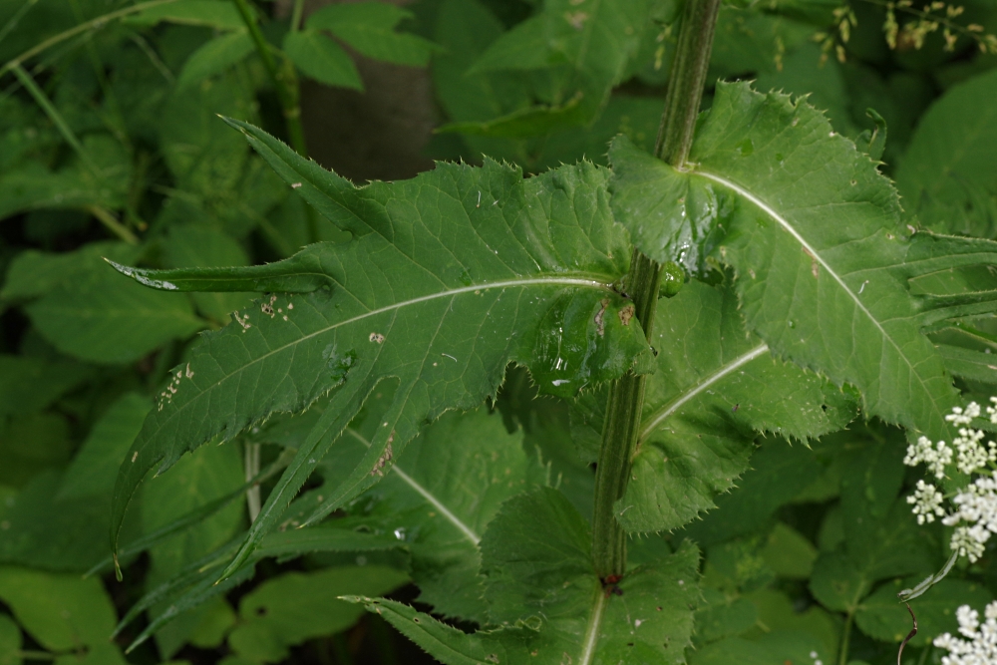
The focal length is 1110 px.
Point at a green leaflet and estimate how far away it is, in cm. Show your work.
Position in the image: (403, 316)
Edges: (124, 464), (618, 228)
Span in pixels = √((618 − 124)² + (464 − 228)²) = 547 px
True span ≈ 15.0 cm
Distance from the camera = focal length × true span / span in pixels = 1110 × 15.0 / 547 = 30.4 cm
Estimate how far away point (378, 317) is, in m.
0.306
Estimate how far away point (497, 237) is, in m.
0.313
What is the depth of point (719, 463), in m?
0.340
